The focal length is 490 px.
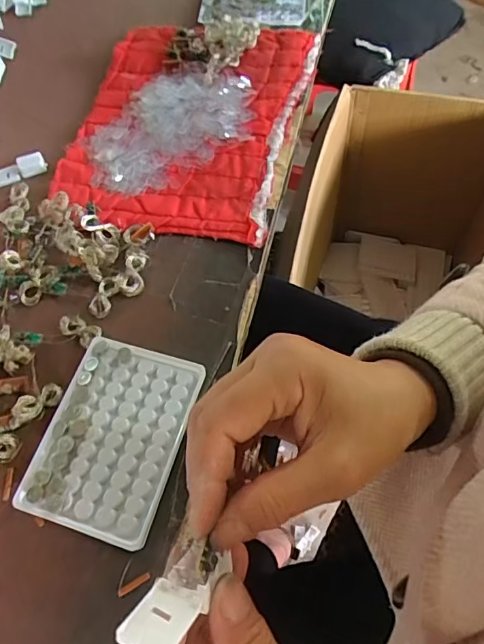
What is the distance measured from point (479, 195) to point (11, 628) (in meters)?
1.034

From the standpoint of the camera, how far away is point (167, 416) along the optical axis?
35.4 cm

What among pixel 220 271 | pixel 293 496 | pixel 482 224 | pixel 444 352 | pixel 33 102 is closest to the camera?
pixel 293 496

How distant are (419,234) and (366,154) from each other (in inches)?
10.23

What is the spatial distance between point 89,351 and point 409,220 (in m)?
0.909

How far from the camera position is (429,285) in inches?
43.50

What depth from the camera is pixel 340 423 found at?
0.208 meters

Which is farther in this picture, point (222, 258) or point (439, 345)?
point (222, 258)

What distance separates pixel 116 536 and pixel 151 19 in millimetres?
592

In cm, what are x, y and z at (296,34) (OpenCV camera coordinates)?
(6.5, -34.3, 56.3)

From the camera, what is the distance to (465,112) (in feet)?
2.676

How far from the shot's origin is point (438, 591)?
23.2cm

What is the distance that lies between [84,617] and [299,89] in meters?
0.508

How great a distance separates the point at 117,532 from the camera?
12.68 inches

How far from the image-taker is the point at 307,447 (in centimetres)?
21.2

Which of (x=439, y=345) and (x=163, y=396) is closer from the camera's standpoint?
(x=439, y=345)

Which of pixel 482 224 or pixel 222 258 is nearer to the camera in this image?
pixel 222 258

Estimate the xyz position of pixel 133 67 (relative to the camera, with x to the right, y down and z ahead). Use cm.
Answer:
(-12.4, -29.1, 54.3)

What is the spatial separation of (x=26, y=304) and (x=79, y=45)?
369 millimetres

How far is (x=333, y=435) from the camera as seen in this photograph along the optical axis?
0.207 meters

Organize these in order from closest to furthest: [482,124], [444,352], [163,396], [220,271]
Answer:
[444,352], [163,396], [220,271], [482,124]

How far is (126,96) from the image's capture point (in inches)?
20.71

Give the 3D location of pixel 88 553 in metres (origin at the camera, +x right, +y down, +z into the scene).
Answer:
(-0.103, 0.155, 0.334)
